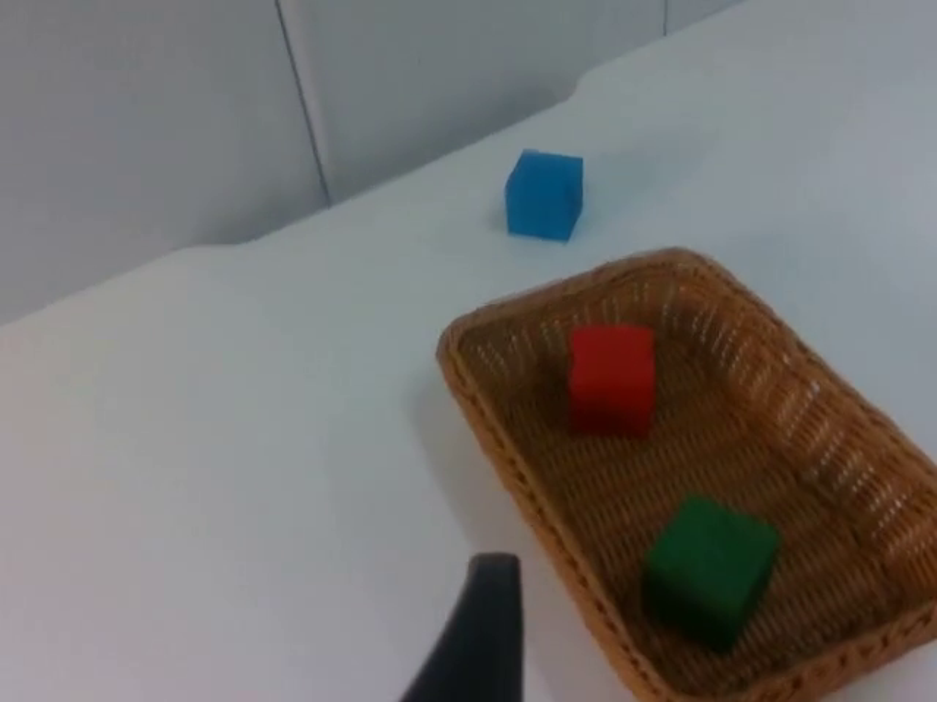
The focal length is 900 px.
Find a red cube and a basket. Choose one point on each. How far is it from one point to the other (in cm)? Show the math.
Red cube: pixel (611, 378), depth ≈ 52.5 cm
Basket: pixel (505, 440), depth ≈ 49.6 cm
Gap in the image plane ≈ 7.2 cm
Depth gap = 52.5 − 49.6 = 2.9 cm
Distance = √(gap in the image plane² + depth gap²) = √(7.2² + 2.9²) = 7.8 cm
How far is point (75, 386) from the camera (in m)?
0.648
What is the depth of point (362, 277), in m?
0.709
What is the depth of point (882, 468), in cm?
48.0
